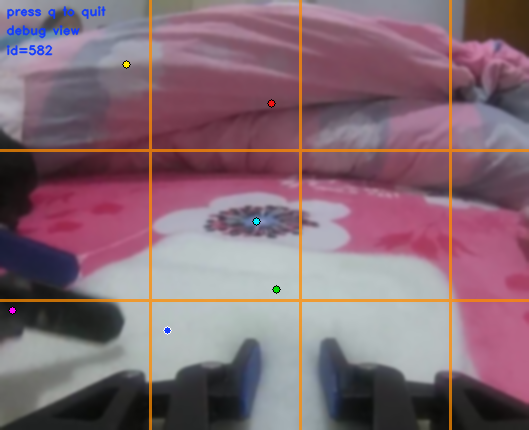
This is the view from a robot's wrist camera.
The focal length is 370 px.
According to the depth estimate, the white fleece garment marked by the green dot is 178 millimetres from the camera.
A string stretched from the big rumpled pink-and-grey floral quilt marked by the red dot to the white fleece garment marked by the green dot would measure 530 millimetres.
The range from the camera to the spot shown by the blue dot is 146 millimetres.
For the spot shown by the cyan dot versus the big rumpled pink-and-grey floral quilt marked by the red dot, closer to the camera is the spot shown by the cyan dot.
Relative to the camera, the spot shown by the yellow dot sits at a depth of 588 millimetres.
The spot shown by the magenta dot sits 84 millimetres from the camera.
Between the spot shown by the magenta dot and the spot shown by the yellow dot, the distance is 607 millimetres.
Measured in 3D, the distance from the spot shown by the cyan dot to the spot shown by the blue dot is 344 millimetres.
